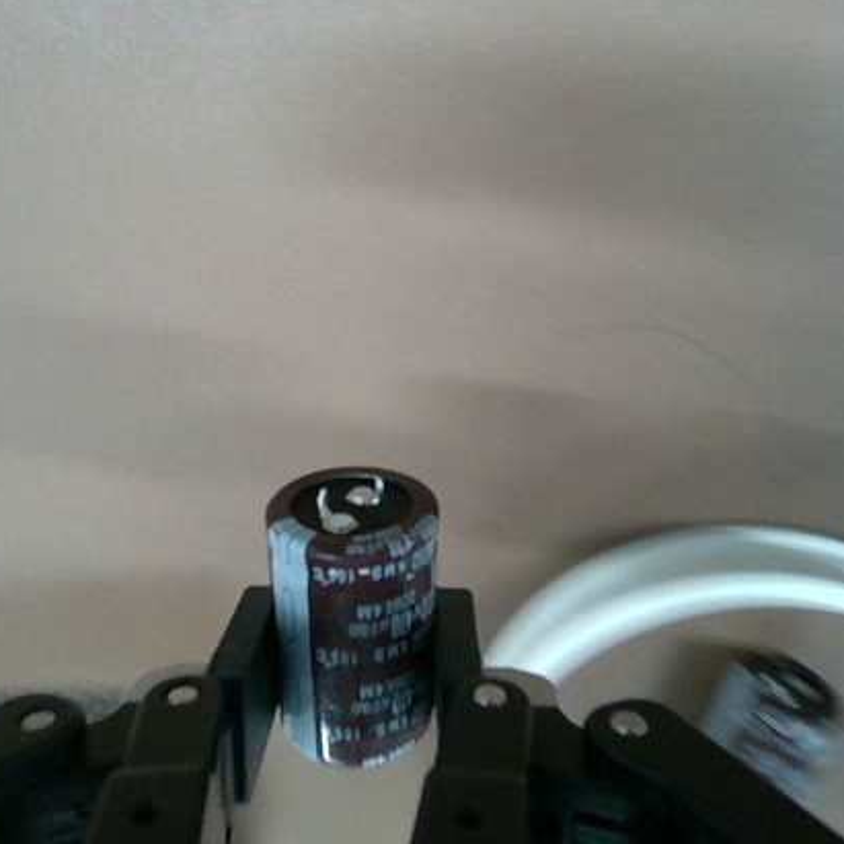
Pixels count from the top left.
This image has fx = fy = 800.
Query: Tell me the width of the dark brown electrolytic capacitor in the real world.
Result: Approximately 27 millimeters.
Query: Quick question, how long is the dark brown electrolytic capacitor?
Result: Roughly 52 millimeters at its longest.
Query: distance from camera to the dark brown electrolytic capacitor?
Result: Close to 130 millimeters.
